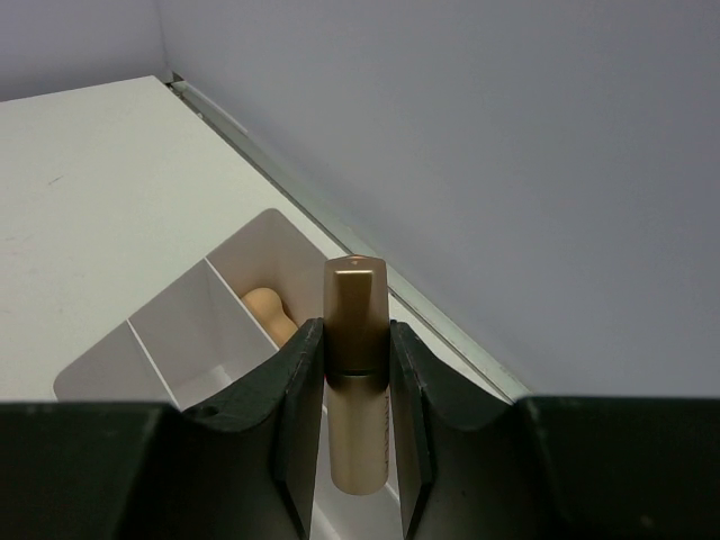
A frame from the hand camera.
What's the distance to the spot at pixel [320, 357] from the camera position? (in cm)

~12.2 centimetres

Tell me how far into the scene the gold-capped tan tube at [354, 288] sits, measured from the camera. (in cm)

~12.8 centimetres

What distance separates the spot at pixel [626, 378] from the camera? (in cm)

~30.3 centimetres

